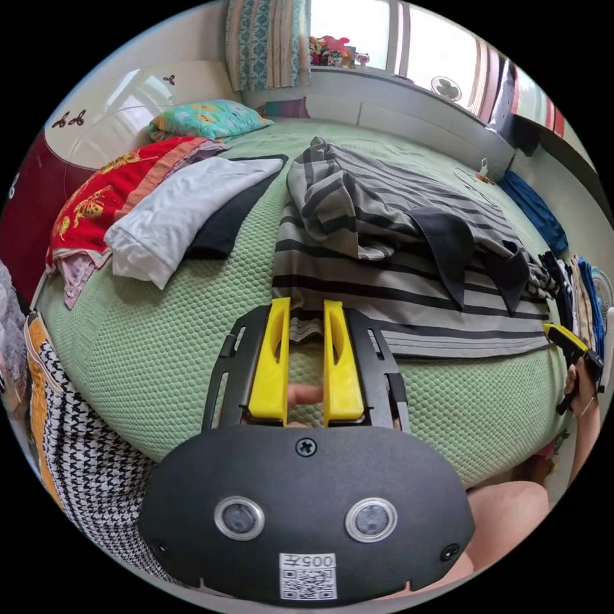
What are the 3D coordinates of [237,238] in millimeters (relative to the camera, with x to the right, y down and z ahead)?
(-88, -90, 202)

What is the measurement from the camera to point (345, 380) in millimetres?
74

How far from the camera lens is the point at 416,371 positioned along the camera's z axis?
15.4cm

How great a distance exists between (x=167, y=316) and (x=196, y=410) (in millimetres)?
108

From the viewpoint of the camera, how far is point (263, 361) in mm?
81

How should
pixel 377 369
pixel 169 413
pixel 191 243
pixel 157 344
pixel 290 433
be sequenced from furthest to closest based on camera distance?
pixel 191 243, pixel 157 344, pixel 169 413, pixel 377 369, pixel 290 433

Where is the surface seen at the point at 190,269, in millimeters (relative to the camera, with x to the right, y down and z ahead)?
(-143, -50, 187)

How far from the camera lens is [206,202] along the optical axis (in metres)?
0.189

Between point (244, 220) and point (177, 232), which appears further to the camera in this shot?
point (244, 220)

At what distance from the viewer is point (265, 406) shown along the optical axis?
0.064 m

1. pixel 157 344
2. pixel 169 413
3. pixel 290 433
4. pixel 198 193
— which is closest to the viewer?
pixel 290 433

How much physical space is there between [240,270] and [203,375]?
112 millimetres

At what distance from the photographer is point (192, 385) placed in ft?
0.454

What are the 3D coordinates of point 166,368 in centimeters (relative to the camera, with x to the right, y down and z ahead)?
(-14.4, 5.8, 14.3)

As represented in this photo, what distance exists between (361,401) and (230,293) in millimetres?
158

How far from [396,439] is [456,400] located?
167mm

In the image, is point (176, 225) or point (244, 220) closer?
point (176, 225)

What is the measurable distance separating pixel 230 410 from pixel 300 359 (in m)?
0.092

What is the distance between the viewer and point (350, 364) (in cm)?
8.0

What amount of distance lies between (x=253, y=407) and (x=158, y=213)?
271 millimetres

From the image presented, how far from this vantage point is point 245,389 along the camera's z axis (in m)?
0.068

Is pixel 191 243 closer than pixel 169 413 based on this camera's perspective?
No

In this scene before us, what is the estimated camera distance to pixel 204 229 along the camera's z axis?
0.187 m
